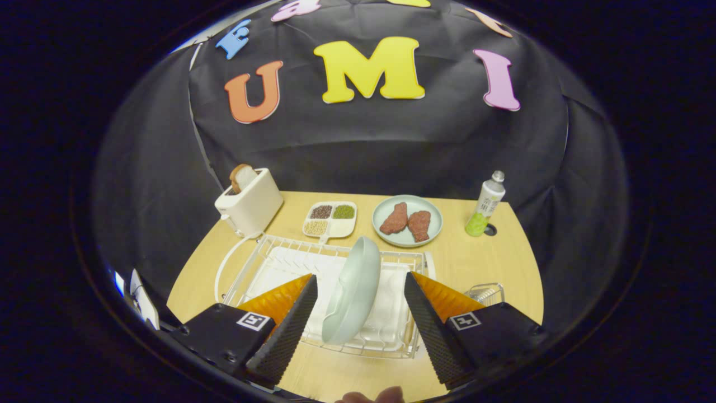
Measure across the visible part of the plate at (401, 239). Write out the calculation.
True size ≈ 21.3 cm
Edge pixels: (372, 221), (442, 221)
Apparent size = 442 − 372 = 70 px
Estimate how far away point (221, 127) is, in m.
0.58
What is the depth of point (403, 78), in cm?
42.1
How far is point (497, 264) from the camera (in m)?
0.36
